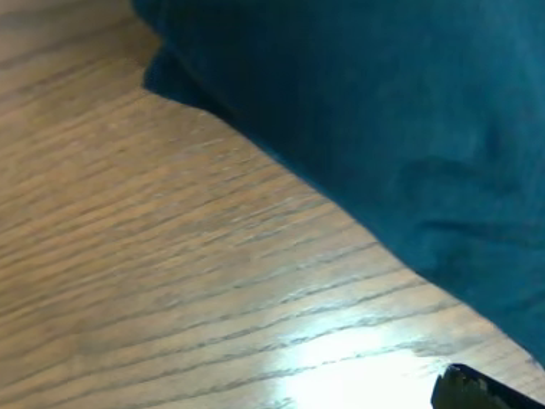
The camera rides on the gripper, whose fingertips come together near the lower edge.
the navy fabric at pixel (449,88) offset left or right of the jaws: Right: 0.101 m
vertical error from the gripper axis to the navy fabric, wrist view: Up: 0.037 m
